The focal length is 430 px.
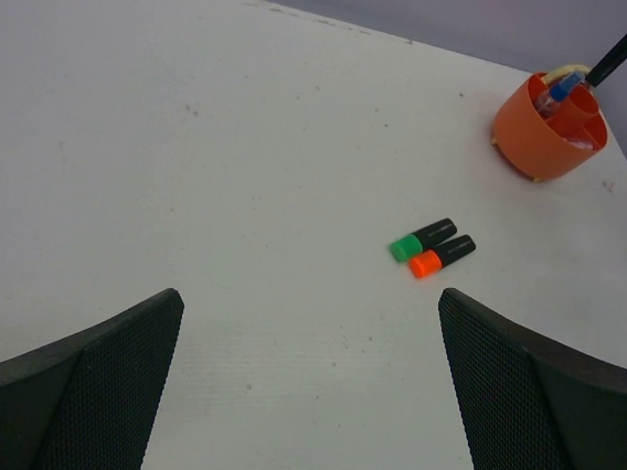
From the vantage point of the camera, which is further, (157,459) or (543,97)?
(543,97)

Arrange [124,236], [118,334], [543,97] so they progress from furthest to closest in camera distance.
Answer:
1. [543,97]
2. [124,236]
3. [118,334]

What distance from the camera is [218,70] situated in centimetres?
54.9

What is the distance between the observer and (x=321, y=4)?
0.692 meters

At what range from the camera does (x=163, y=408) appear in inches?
13.78

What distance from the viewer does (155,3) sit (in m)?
0.567

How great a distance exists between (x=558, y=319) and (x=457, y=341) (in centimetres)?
50.5

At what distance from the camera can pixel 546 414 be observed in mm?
75

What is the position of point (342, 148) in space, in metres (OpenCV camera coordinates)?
(0.038, -0.111, 0.557)

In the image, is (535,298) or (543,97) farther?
(543,97)

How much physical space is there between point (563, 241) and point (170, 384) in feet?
1.863

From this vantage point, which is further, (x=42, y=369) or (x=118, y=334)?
(x=118, y=334)

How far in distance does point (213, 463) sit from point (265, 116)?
38.5 cm

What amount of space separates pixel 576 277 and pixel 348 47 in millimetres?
478

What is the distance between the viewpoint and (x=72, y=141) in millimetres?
436

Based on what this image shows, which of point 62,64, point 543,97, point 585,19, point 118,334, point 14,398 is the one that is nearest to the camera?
point 14,398

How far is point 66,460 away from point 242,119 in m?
0.475

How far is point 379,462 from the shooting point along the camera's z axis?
0.385m

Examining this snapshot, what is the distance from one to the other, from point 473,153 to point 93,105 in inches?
19.97

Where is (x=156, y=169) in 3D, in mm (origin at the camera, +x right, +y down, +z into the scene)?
(-163, -68, 453)

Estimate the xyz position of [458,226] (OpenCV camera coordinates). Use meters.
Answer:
(0.192, -0.011, 0.561)

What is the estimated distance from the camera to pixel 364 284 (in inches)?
18.53

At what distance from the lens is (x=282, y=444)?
0.366 m
